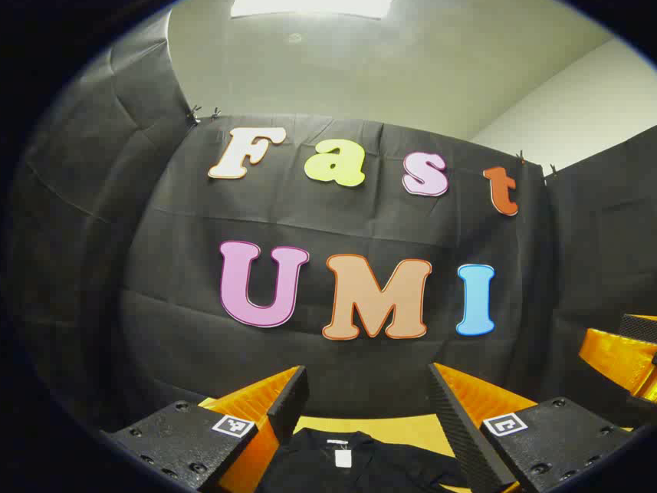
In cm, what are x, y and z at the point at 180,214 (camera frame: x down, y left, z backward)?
(-14.0, 57.9, -80.9)

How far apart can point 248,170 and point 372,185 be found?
0.48 m

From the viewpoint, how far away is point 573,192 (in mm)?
536

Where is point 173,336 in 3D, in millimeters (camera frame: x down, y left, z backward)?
(334, 546, -654)

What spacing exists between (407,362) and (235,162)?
3.382 ft

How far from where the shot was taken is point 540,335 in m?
0.52

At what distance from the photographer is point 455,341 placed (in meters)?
0.64

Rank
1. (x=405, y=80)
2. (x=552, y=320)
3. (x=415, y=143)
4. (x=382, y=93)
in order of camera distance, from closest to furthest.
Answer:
(x=552, y=320)
(x=415, y=143)
(x=405, y=80)
(x=382, y=93)

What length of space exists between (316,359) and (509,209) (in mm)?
893

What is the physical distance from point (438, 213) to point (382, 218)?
7.75 inches

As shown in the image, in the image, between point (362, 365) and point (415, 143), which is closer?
point (362, 365)

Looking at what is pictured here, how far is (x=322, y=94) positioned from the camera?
72.99 inches

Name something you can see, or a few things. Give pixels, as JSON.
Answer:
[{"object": "dark shirt", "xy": [361, 481]}, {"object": "small white tag", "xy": [342, 458]}]

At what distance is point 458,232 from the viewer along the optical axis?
2.377 ft

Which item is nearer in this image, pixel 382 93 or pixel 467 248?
pixel 467 248

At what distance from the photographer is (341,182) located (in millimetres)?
825

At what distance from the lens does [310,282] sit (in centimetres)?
71.9

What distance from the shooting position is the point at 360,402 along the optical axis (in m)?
0.61
